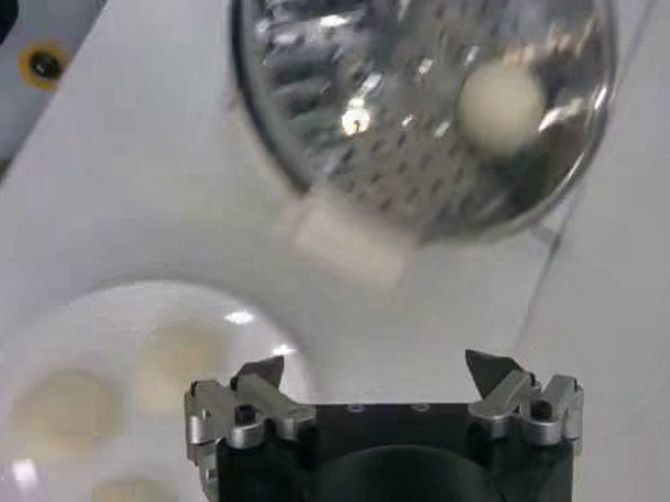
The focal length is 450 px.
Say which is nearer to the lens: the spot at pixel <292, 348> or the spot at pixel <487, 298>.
The spot at pixel <292, 348>
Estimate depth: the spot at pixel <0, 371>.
~40cm
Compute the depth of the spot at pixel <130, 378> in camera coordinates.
~44cm
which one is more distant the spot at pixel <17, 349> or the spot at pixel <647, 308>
The spot at pixel <647, 308>
